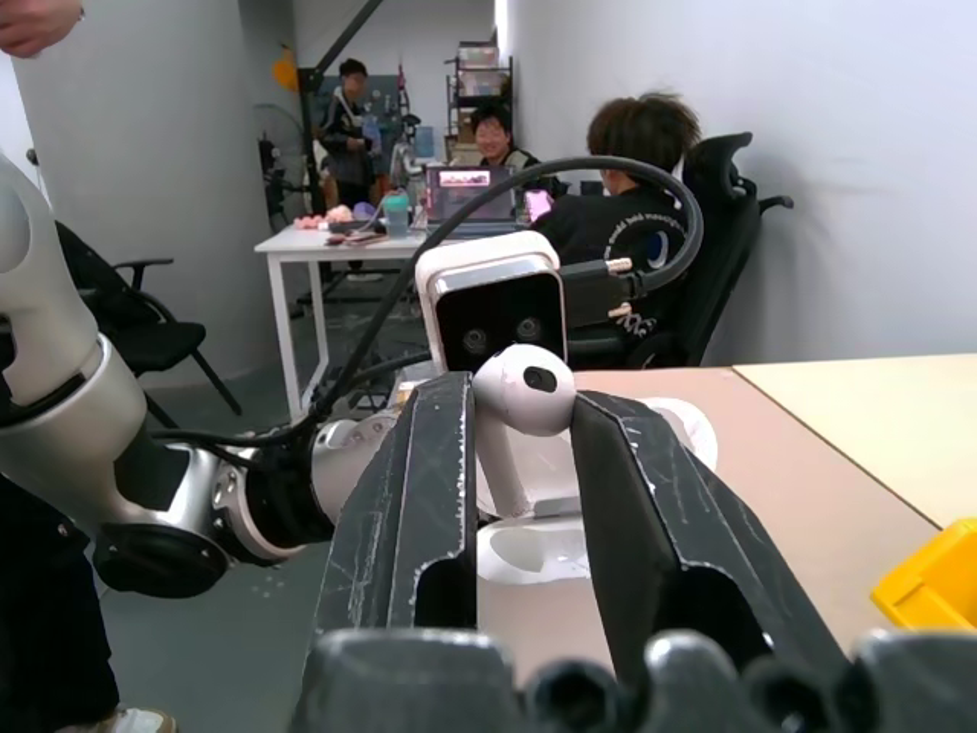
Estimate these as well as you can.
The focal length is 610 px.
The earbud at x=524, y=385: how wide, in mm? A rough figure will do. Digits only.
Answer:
17
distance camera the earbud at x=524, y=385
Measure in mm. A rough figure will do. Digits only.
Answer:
101
